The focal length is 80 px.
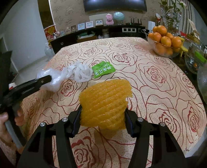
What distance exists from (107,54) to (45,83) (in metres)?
0.261

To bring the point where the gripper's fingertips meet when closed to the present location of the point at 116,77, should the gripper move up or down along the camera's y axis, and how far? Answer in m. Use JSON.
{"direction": "up", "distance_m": 0.058}

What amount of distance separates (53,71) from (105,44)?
34.6cm

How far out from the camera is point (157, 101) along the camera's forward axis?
14.3 centimetres

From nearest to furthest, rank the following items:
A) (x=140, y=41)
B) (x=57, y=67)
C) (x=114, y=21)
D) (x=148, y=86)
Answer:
(x=148, y=86)
(x=57, y=67)
(x=140, y=41)
(x=114, y=21)

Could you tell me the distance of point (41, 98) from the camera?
0.195 meters

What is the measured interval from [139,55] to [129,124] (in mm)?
300

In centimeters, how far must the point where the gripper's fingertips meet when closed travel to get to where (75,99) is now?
8.2

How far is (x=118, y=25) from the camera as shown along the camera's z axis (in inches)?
38.50

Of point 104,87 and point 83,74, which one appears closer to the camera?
point 104,87

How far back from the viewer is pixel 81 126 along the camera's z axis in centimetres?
13.3

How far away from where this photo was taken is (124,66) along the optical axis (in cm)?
24.4

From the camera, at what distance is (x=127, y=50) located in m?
0.327

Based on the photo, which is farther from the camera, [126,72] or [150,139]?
[126,72]

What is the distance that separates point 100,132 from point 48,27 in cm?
215.2

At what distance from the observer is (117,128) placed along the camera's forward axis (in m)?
0.084

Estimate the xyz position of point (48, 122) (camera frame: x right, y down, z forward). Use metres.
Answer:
(-0.128, 0.088, 0.139)

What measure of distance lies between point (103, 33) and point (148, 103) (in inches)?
57.11

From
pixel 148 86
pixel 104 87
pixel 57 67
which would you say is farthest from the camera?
pixel 57 67

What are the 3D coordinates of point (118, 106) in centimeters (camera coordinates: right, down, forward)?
(1.8, 2.5, 8.9)

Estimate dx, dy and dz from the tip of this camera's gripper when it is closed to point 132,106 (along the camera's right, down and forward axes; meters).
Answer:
(0.058, 0.005, 0.020)

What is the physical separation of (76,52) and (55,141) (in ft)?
1.351

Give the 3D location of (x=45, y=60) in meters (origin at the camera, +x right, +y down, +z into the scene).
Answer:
(-1.556, -0.672, 1.660)

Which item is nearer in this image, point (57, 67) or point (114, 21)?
point (57, 67)

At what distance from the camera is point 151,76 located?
198 millimetres

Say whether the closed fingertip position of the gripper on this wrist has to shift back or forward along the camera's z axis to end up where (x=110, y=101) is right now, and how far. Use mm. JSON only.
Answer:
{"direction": "back", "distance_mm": 40}

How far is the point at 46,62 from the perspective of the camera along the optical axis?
1498 millimetres
